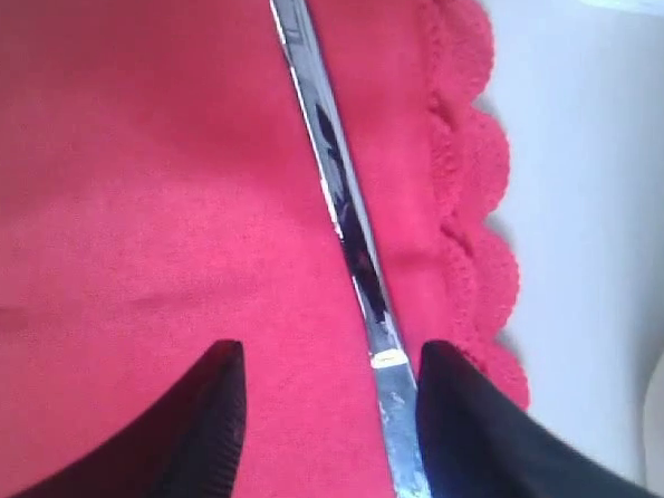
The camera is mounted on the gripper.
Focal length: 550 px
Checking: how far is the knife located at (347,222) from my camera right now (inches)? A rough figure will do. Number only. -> 6
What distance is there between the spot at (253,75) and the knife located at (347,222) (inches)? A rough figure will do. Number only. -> 2
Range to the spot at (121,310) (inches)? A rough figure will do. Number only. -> 6
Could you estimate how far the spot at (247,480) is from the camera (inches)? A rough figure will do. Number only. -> 7
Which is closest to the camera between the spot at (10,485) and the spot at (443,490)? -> spot at (443,490)
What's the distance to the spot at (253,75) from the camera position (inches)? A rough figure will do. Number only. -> 6
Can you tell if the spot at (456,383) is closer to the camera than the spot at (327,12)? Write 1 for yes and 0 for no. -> 1
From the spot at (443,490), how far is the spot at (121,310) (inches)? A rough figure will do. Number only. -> 4
